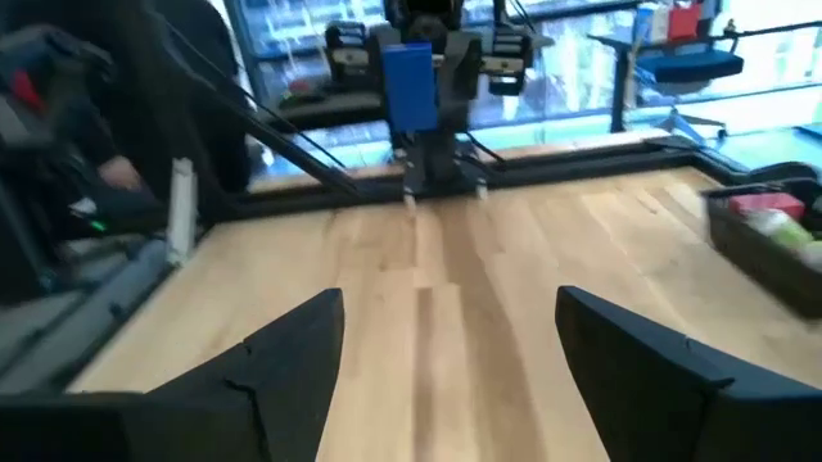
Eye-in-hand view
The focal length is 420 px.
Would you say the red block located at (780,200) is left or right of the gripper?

right

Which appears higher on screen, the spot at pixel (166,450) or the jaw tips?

the jaw tips

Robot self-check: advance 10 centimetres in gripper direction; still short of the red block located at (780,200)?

yes

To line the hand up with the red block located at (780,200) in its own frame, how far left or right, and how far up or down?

32.3 centimetres to the right / 5.2 centimetres down

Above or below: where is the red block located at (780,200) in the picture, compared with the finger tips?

above

